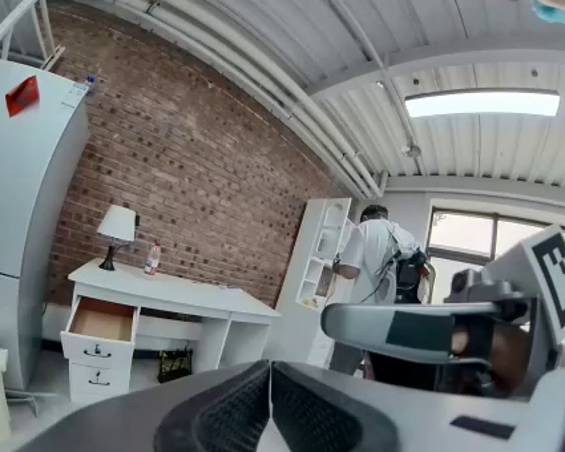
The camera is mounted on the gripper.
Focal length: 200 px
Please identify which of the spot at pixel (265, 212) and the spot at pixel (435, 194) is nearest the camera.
spot at pixel (265, 212)
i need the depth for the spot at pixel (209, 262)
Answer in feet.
5.5
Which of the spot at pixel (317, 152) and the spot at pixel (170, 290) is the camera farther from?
spot at pixel (317, 152)
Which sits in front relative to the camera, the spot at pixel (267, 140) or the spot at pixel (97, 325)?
spot at pixel (97, 325)
